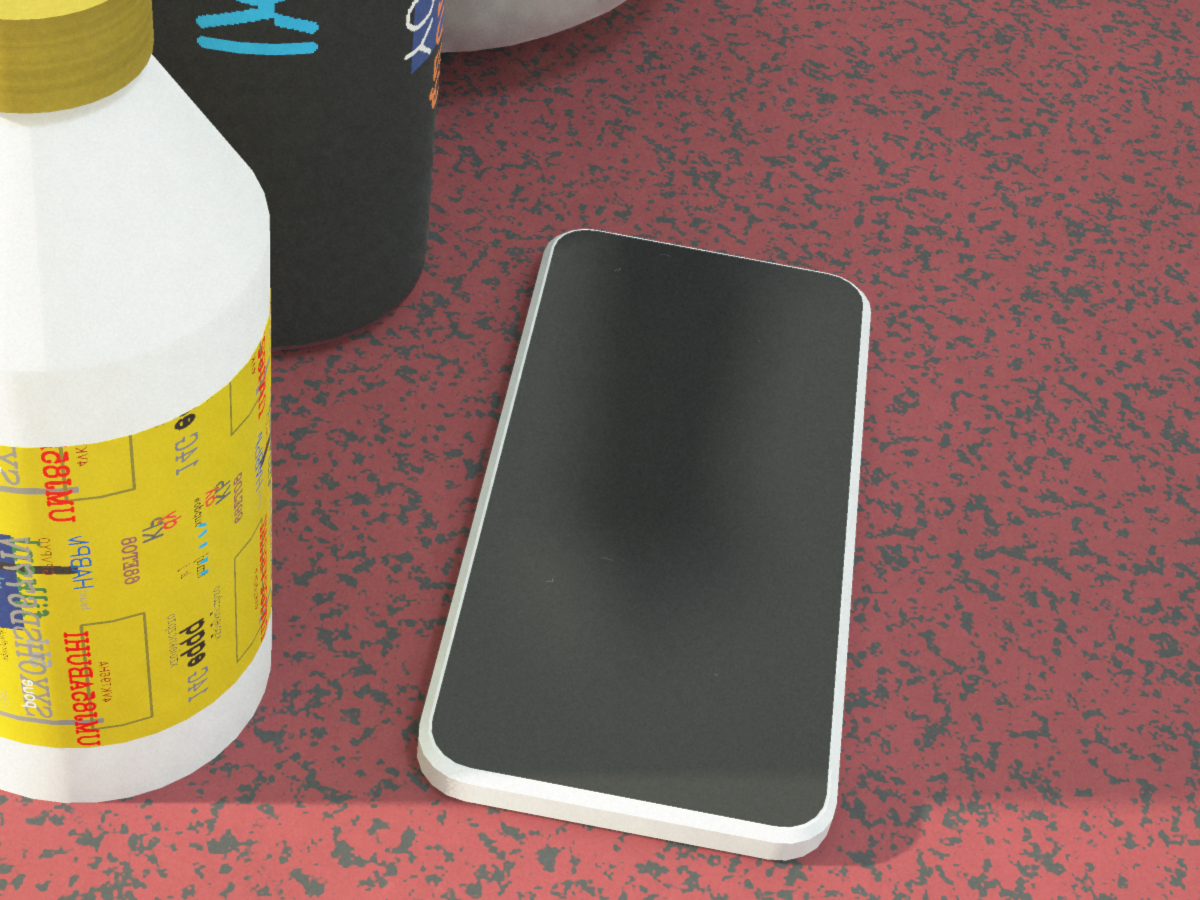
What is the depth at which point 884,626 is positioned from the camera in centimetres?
35.1

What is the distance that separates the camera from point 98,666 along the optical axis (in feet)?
0.924

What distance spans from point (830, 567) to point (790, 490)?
19 millimetres

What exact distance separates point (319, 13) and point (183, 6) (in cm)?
2.3

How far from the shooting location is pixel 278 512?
0.353 metres

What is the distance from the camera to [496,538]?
0.344 m

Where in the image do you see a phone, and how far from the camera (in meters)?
(662, 553), 0.346 meters

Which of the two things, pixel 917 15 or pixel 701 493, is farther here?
pixel 917 15

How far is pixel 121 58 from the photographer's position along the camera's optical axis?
23.1 cm

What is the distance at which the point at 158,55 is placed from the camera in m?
0.331

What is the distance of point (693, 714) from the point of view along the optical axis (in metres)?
0.322

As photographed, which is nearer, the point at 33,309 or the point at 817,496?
the point at 33,309

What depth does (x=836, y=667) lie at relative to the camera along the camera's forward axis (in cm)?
33.3

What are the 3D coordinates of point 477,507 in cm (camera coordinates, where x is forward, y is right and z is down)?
(35.0, -2.2, 1.0)

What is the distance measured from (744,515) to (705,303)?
58 mm

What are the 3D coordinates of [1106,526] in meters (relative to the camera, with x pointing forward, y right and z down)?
(0.376, 0.099, 0.015)

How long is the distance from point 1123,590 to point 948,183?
0.123 metres

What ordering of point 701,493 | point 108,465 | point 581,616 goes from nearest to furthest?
point 108,465 < point 581,616 < point 701,493
